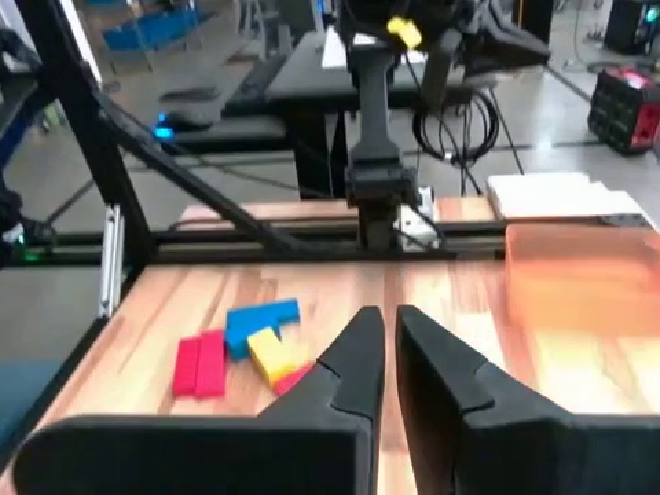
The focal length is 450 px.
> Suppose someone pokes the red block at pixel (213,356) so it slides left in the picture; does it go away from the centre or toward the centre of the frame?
away from the centre
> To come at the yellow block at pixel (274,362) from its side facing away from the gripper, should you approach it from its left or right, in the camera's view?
left
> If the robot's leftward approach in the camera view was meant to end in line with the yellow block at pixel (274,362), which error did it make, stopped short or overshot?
stopped short
